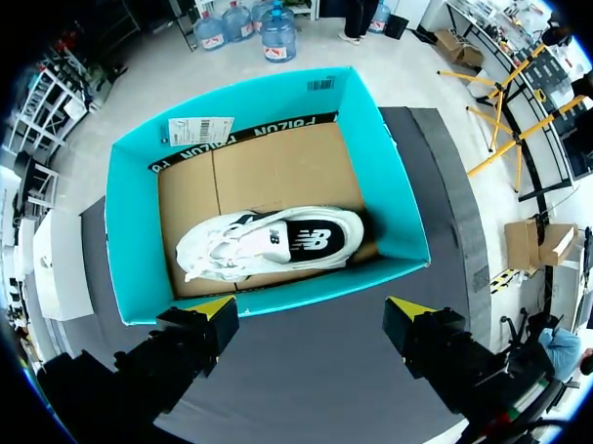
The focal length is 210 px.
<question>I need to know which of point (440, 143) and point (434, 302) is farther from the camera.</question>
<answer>point (440, 143)</answer>
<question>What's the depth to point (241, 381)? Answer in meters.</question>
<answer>0.309 m</answer>
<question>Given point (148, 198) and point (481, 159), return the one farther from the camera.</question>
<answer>point (481, 159)</answer>
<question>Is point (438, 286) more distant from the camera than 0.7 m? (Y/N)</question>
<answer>N</answer>
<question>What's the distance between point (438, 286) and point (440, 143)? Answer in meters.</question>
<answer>0.321 m</answer>
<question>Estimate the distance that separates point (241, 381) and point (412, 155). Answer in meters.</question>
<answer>0.582 m</answer>
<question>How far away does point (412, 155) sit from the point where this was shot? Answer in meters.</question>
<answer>0.364 m</answer>
